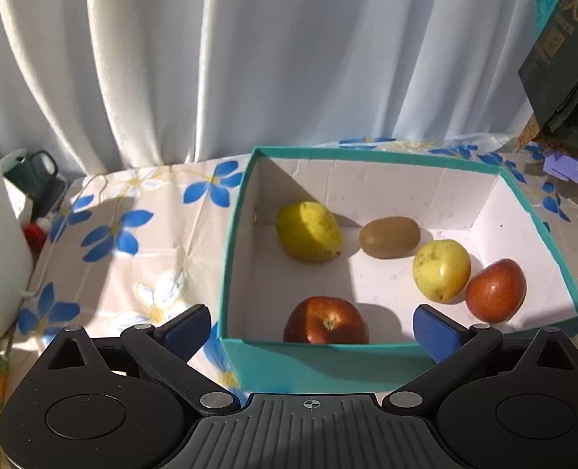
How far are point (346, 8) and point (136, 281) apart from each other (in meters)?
0.445

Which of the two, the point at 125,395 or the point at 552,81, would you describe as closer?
the point at 125,395

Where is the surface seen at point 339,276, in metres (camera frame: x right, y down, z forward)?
(0.053, 0.044, 0.336)

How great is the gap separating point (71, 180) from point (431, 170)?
21.70 inches

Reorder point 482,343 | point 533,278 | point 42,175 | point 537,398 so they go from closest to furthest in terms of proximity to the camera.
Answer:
1. point 537,398
2. point 482,343
3. point 533,278
4. point 42,175

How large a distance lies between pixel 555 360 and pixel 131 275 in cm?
37.0

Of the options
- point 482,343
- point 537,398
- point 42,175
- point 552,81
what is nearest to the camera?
point 537,398

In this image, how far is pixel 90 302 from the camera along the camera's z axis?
304 mm

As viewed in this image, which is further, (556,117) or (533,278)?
(556,117)

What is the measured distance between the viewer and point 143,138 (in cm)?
42.5

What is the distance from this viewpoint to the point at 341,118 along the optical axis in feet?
1.663

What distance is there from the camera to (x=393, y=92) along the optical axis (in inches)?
19.03

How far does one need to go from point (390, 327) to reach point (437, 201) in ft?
0.541

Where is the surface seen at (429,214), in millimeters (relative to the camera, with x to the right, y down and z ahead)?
(174, -24, 370)

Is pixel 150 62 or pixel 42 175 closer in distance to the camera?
pixel 150 62

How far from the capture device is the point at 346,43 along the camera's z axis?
1.336 feet

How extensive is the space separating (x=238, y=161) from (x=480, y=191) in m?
0.348

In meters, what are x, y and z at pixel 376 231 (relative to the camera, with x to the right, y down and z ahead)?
(0.094, -0.003, 0.337)

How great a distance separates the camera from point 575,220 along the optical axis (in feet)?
1.353

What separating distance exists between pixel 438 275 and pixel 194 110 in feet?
1.245

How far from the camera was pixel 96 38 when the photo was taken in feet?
0.949

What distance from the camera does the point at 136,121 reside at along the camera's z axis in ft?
1.311

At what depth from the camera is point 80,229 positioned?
0.379 meters
